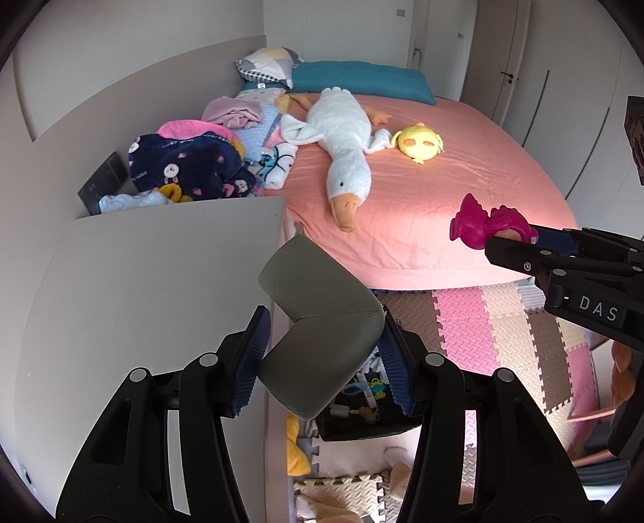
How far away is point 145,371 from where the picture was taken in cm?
6.2

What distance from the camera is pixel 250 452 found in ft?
0.508

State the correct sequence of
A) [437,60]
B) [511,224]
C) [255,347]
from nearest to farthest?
[255,347] < [511,224] < [437,60]

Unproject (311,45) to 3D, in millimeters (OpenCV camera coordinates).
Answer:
(-125, -2230, 1914)

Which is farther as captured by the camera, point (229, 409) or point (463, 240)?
point (463, 240)

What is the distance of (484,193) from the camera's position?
32.94 inches

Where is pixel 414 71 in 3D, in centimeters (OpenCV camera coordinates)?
(74.2, -151.3, 150.6)

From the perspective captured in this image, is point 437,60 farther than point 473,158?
Yes

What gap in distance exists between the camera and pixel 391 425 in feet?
1.997

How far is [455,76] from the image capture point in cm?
275.1

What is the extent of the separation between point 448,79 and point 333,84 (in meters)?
2.875

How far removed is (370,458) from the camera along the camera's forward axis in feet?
2.200

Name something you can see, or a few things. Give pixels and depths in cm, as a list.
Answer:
- pink sheet (443, 181): 86.1 cm
- yellow chick plush (419, 141): 88.4 cm
- white goose plush (342, 145): 80.3 cm
- grey L-shaped foam corner guard (318, 322): 9.8 cm

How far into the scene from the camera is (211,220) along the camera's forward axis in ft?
1.029

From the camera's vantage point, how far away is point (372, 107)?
130.0 centimetres

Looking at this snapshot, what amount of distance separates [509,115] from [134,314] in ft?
9.790

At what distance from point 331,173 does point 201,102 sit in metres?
0.750

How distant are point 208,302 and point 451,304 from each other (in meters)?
1.086
